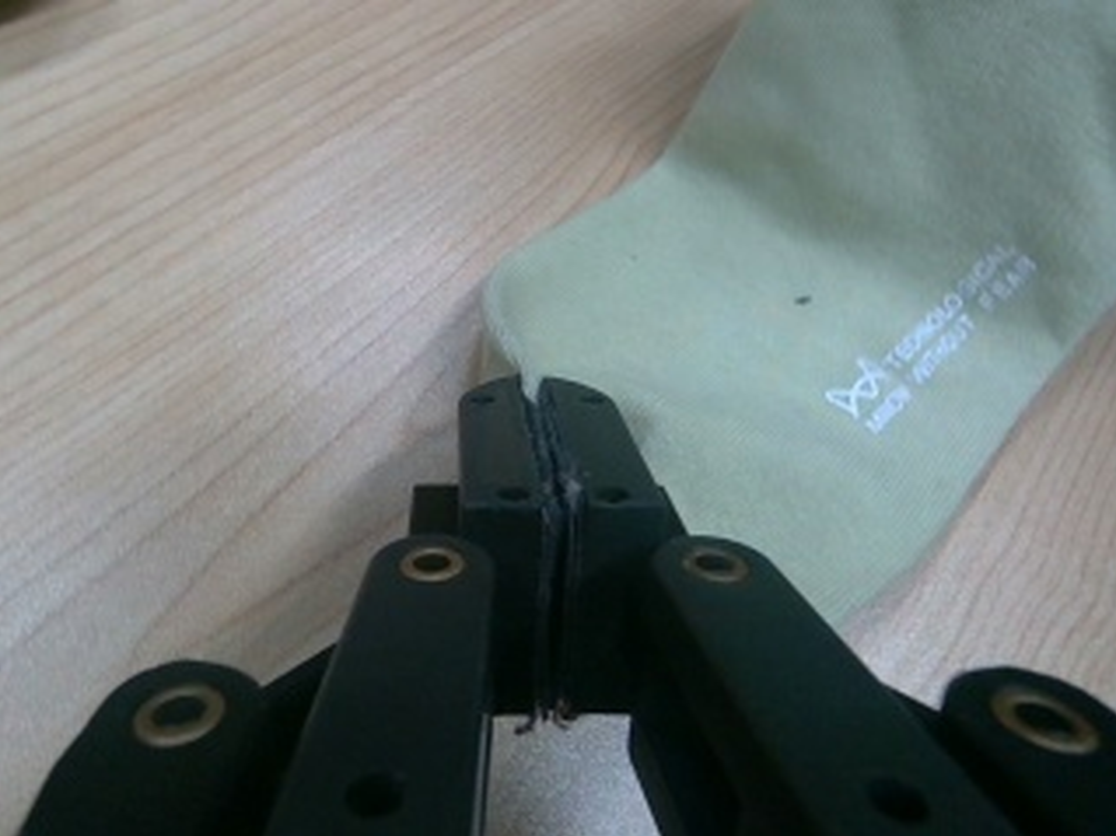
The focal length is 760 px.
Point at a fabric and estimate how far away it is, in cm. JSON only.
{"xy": [827, 295], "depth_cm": 13.1}
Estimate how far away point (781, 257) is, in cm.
13.4
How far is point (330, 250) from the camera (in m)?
0.13
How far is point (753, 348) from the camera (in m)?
0.12
